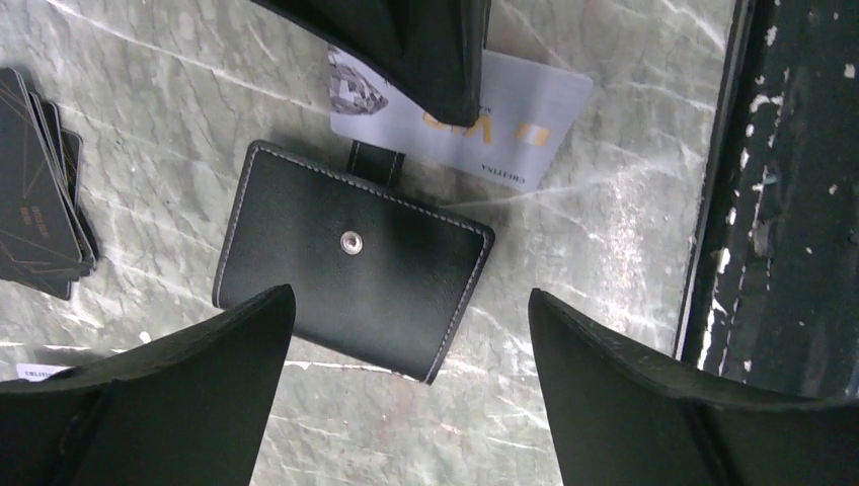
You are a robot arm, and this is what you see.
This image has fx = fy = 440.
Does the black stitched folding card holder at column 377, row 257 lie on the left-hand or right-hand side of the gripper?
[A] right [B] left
[B] left
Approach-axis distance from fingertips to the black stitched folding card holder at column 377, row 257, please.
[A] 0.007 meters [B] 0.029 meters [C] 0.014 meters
[B] 0.029 meters
